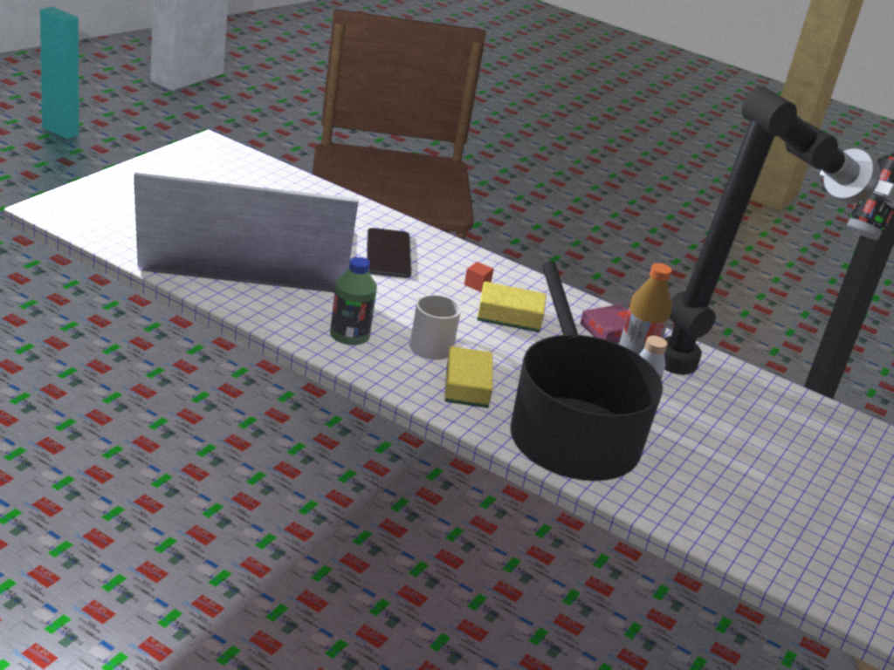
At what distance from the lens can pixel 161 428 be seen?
10.239 ft

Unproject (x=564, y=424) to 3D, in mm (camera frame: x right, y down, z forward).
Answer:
(159, 121, 1696)

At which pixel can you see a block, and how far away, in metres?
[477,276], 2.123 metres

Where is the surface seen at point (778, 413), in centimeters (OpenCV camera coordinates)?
(51.8, 12.3, 195.9)

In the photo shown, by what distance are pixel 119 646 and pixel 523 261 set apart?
207.5 centimetres

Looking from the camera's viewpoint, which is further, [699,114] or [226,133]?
[699,114]

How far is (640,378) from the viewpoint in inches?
71.81

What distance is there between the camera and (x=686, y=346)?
199.5 cm

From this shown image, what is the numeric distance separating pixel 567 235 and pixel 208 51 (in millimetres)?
1689

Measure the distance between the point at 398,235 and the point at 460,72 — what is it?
137.2cm

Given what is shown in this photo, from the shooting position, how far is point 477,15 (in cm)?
629.4

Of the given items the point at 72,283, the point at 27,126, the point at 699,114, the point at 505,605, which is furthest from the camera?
the point at 699,114

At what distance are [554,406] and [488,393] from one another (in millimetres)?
166

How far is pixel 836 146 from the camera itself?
1.908m

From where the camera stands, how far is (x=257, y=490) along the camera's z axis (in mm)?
2980

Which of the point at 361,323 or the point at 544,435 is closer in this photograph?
the point at 544,435

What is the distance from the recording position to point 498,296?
2.056 meters

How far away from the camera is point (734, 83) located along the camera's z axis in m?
6.024
